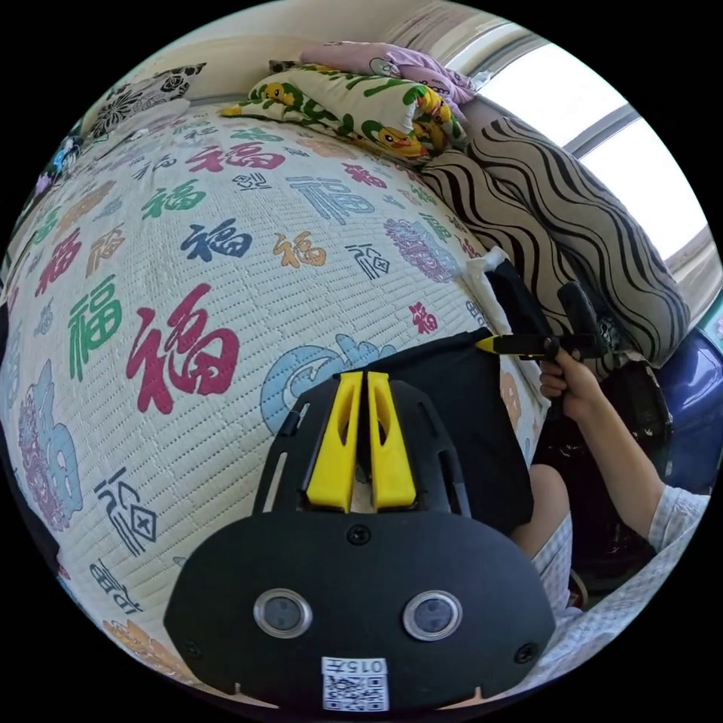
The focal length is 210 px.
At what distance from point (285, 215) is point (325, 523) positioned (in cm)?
35.3

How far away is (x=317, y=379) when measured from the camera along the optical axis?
201 mm

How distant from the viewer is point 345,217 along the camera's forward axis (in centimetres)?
30.5

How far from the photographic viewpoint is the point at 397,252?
0.327 metres

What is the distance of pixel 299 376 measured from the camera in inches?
7.62

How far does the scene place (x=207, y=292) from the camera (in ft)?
0.566

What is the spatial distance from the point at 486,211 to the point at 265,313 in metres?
0.801

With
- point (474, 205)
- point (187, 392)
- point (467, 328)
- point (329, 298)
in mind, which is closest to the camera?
point (187, 392)

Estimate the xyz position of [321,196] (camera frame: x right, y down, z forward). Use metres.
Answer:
(-0.079, -0.313, 0.302)

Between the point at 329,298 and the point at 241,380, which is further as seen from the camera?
the point at 329,298

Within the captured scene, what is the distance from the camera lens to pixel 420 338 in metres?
0.280

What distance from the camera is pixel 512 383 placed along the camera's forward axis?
1.209 ft

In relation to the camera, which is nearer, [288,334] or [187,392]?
[187,392]

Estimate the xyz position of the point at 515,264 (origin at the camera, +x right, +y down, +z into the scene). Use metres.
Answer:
(0.512, -0.354, 0.557)

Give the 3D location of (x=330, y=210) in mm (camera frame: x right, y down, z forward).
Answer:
(-58, -268, 296)

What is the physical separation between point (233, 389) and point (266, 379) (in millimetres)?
31

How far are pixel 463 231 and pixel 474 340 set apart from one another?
0.513 meters

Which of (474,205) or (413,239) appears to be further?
(474,205)

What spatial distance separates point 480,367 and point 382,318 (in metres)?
0.175

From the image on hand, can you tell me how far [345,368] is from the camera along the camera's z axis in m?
0.217

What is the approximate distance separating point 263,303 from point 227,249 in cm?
9.3

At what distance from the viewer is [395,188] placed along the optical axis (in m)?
0.465

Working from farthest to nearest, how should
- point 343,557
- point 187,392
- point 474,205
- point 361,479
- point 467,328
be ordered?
point 474,205, point 467,328, point 361,479, point 187,392, point 343,557
